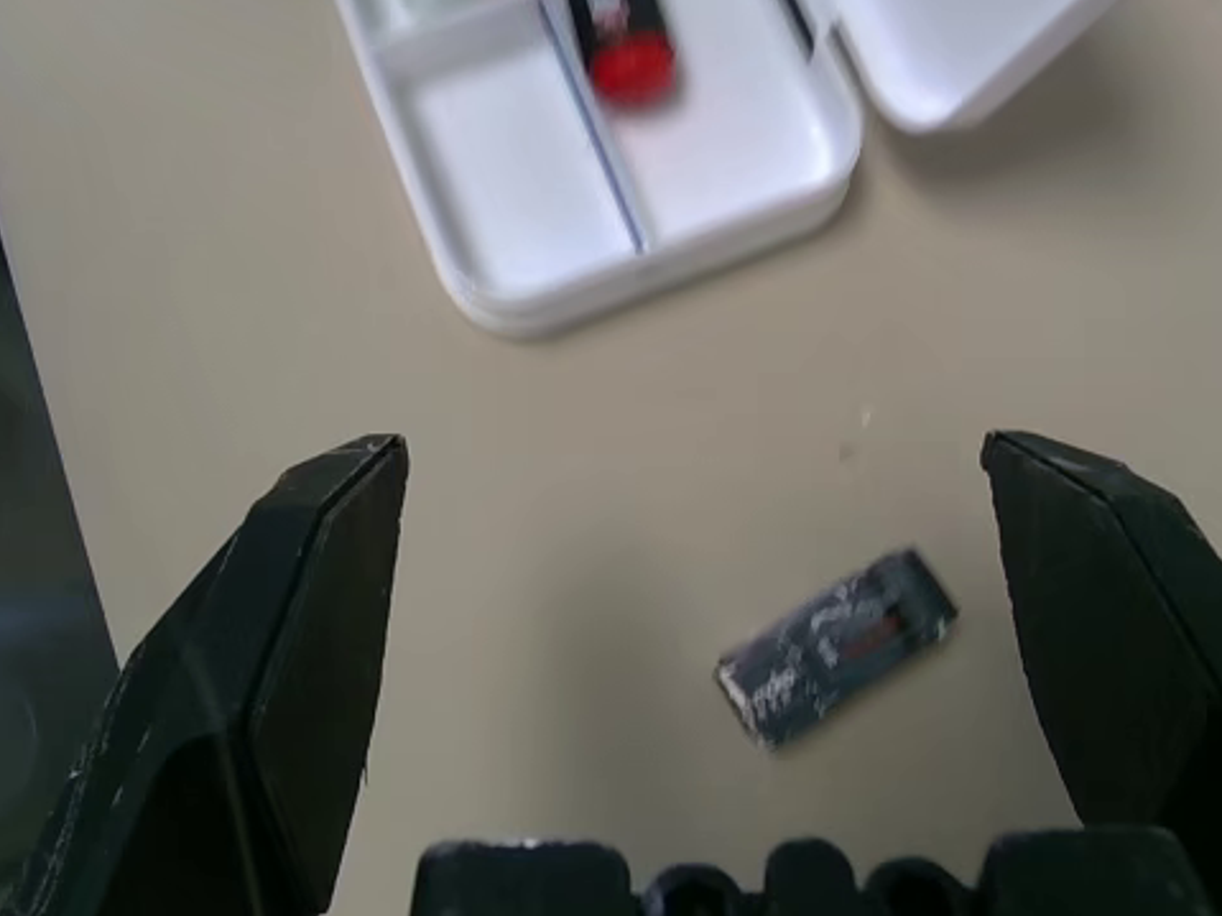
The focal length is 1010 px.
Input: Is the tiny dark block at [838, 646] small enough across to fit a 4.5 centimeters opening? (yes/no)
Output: Yes.
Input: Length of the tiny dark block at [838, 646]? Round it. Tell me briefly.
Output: From one end to the other, the tiny dark block at [838, 646] is roughly 4 centimeters.
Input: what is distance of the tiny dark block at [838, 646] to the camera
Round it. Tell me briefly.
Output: The tiny dark block at [838, 646] sits 18 centimeters from the camera.
